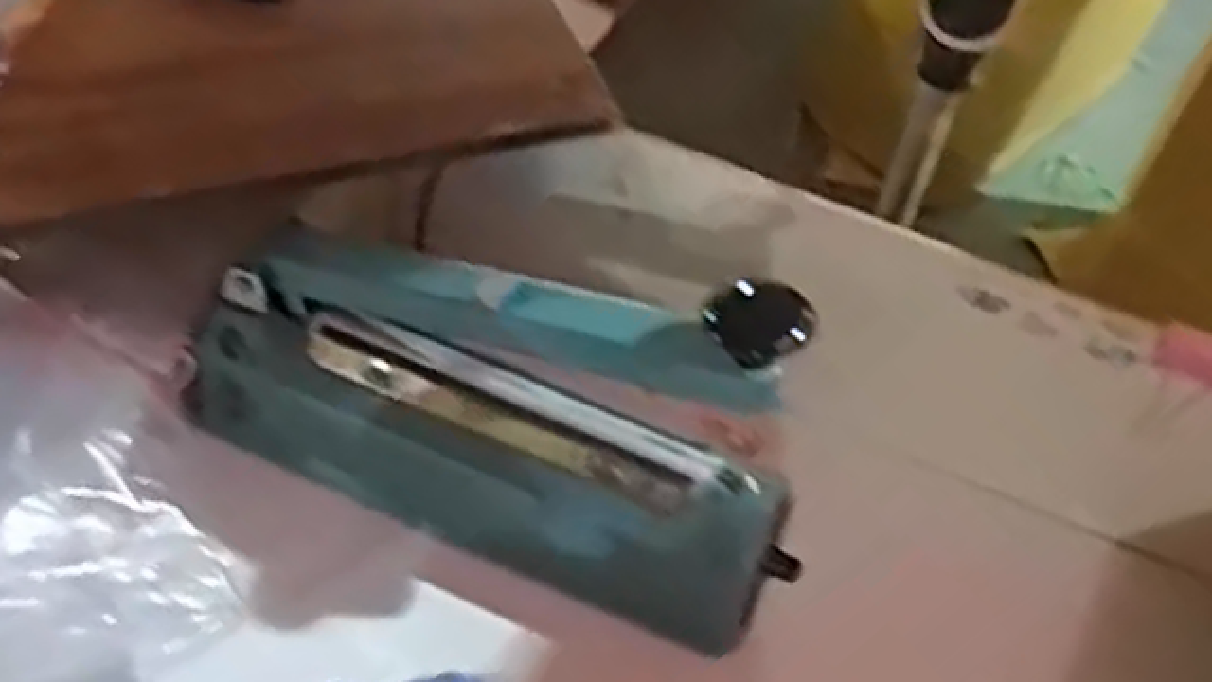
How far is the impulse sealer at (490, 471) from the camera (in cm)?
62.3
